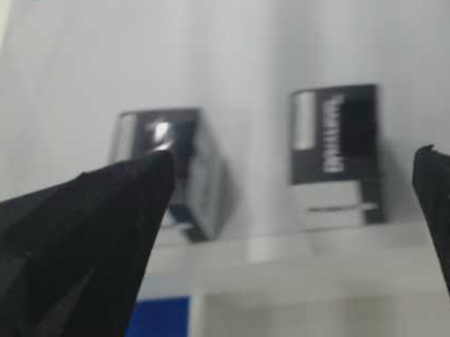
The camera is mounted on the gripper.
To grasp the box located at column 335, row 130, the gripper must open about 4.4 cm.
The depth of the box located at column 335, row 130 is 35.8 cm.
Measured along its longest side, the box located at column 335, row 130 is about 7.6 cm.
